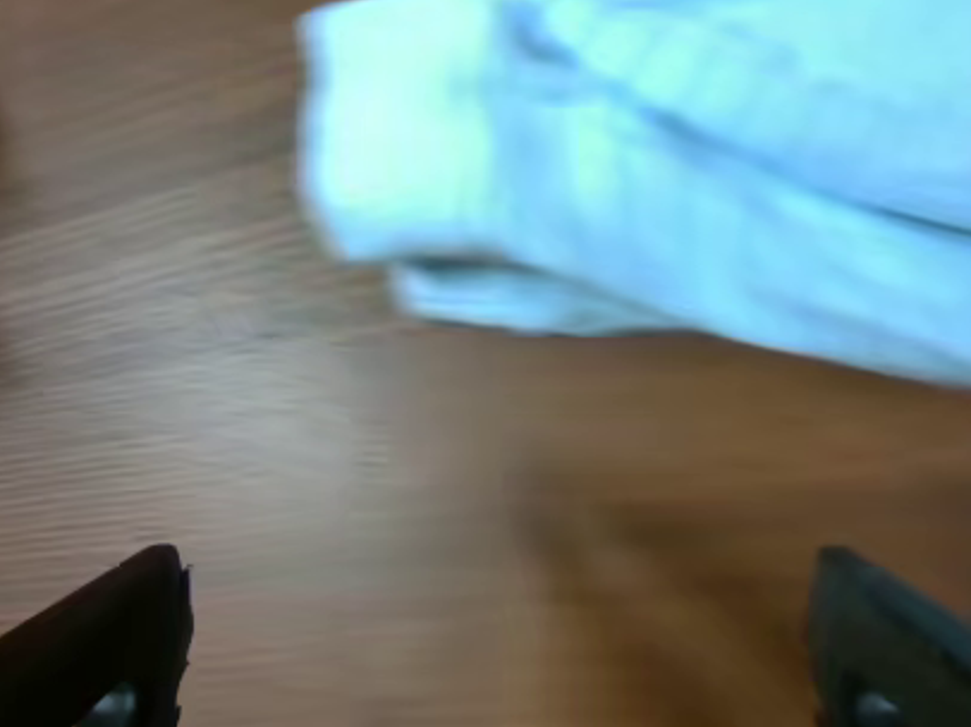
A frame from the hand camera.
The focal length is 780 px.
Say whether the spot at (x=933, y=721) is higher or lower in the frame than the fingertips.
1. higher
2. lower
2.
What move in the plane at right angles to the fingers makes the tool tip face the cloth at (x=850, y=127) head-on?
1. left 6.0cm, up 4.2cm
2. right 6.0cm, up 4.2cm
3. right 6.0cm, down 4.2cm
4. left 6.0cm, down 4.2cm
2.
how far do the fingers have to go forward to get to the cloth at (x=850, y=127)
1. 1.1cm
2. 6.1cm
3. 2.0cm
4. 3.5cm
2.
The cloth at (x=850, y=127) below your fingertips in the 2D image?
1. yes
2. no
2.
